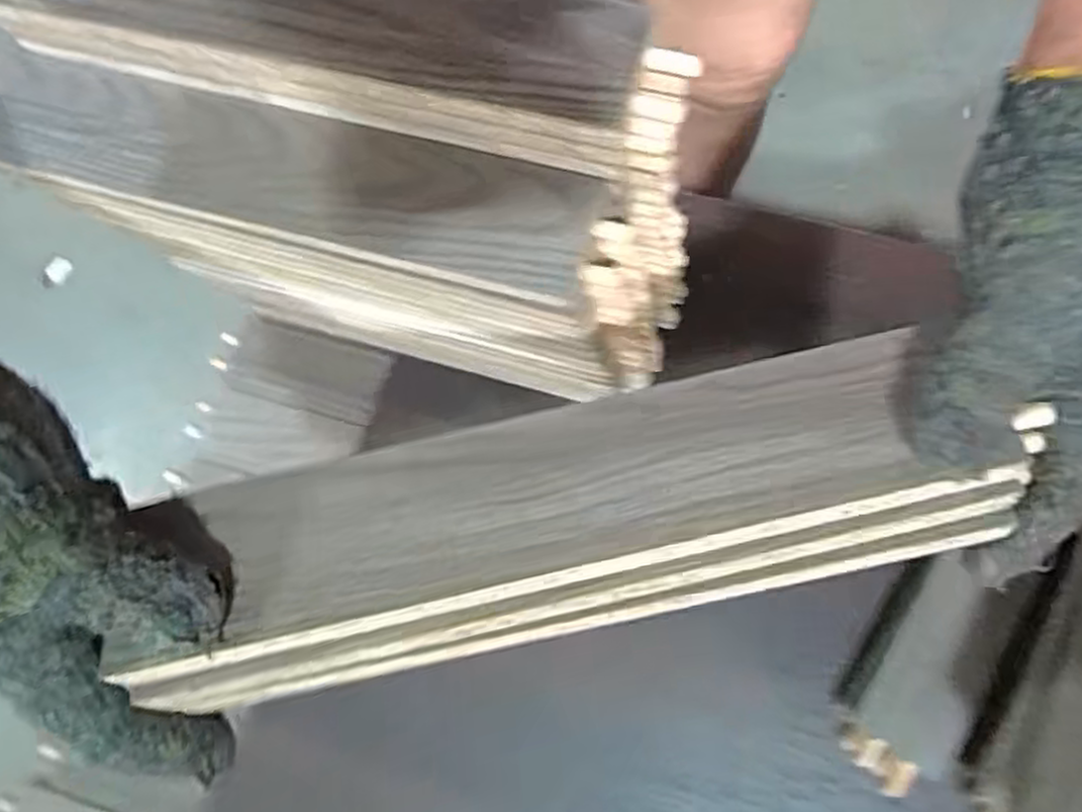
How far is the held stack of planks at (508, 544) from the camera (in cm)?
25.2
